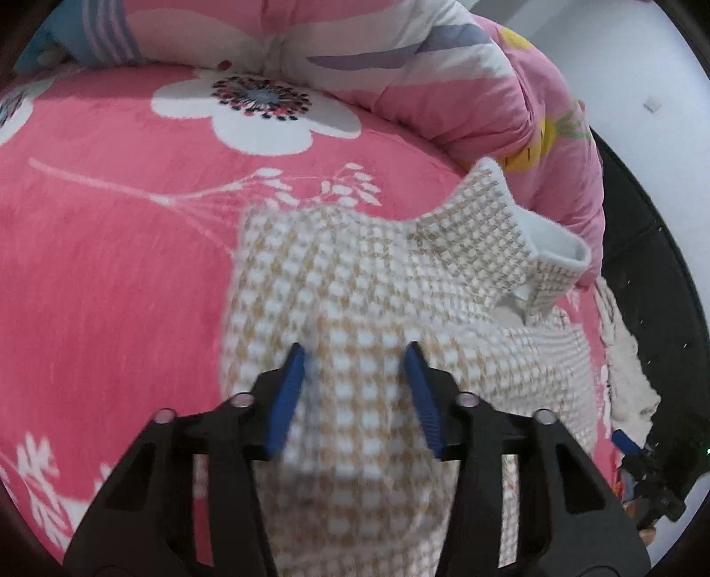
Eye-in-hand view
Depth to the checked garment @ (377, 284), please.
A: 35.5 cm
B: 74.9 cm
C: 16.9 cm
C
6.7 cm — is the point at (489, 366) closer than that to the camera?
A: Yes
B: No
B
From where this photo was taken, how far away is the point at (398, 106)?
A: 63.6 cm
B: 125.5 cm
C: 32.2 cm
C
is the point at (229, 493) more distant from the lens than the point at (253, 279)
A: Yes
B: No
B
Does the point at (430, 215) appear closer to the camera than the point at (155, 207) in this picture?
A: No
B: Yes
A
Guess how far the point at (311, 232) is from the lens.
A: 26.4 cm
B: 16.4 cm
B
